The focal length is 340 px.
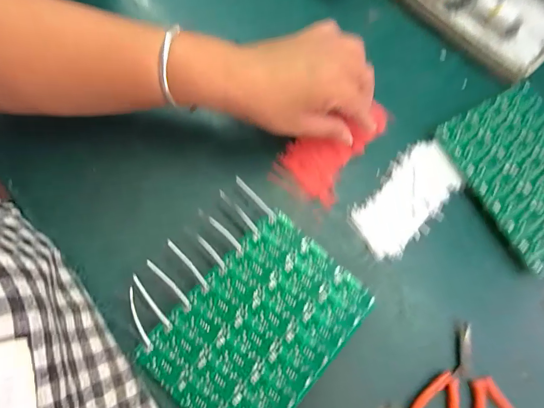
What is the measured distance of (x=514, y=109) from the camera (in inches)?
12.64

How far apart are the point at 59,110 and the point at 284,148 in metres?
0.181

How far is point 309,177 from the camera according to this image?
308 mm

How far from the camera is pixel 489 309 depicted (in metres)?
0.286

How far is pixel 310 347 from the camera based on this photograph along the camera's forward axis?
0.856 ft

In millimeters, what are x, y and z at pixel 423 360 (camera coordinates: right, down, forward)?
(121, 125, 274)

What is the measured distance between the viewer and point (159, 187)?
1.022 feet

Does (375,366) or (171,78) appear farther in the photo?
(375,366)

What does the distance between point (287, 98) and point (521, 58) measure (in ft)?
0.859

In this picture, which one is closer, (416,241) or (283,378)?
(283,378)

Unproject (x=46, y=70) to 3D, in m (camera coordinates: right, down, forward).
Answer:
(-0.152, -0.091, 0.232)

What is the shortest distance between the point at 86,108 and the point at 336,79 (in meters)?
0.191

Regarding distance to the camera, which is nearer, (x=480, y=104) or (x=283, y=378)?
(x=283, y=378)

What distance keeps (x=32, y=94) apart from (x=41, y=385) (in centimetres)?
19.2

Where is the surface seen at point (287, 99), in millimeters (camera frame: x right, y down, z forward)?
(11, -72, 237)

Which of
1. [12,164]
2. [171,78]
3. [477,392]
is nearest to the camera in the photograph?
[171,78]

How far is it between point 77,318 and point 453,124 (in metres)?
0.345

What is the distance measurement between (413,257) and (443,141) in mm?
112

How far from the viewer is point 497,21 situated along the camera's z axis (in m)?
0.326

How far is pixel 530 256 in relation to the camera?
0.950 feet

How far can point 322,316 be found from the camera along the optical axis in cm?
26.8

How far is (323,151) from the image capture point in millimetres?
308

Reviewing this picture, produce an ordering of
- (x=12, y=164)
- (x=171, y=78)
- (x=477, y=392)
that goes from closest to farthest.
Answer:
(x=171, y=78) < (x=477, y=392) < (x=12, y=164)
